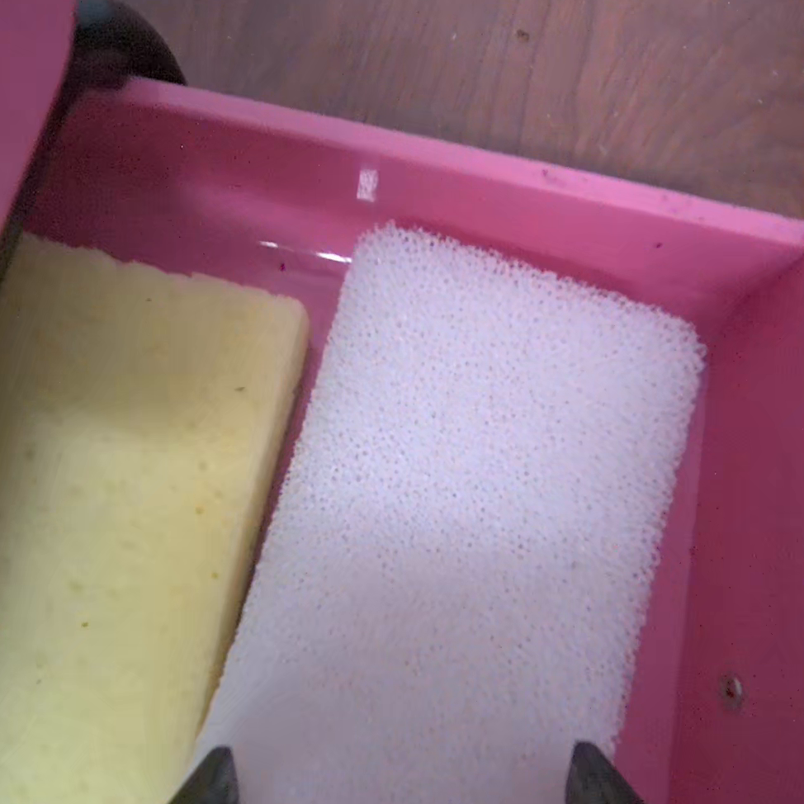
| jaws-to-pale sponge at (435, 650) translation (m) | right: 0.01 / up: 0.01 / forward: 0.02 |
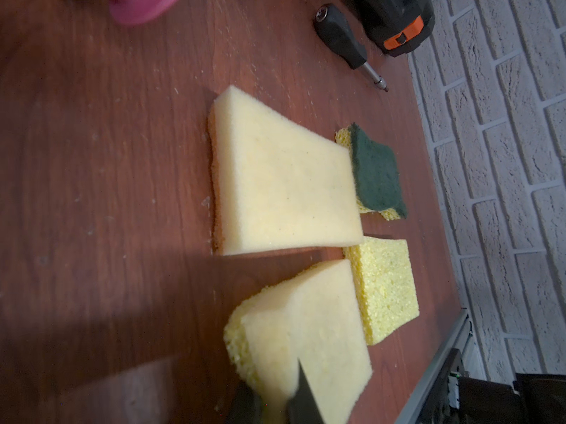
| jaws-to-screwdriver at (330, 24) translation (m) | right: 0.05 / up: 0.14 / forward: 0.22 |
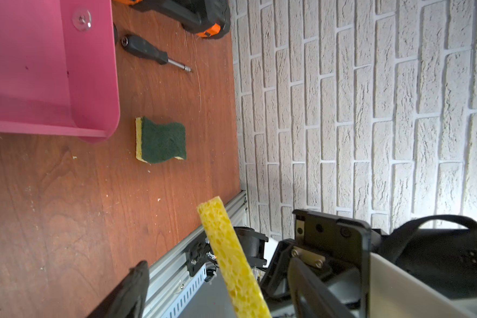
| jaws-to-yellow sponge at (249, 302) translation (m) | right: 0.02 / down: 0.02 / back: 0.01 |
